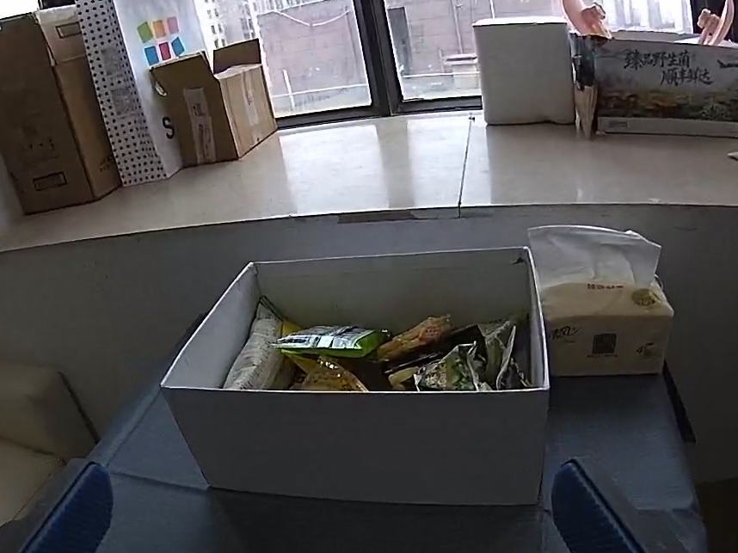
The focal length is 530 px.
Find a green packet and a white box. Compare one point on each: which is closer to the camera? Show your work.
Green packet: at (320, 339), depth ≈ 44.4 cm
White box: at (406, 447), depth ≈ 36.5 cm
Depths: 36.5 < 44.4
Answer: white box
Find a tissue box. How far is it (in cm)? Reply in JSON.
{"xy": [602, 327], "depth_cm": 44.0}
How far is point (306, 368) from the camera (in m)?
0.472
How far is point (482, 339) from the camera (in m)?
0.437
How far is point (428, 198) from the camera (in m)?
0.601
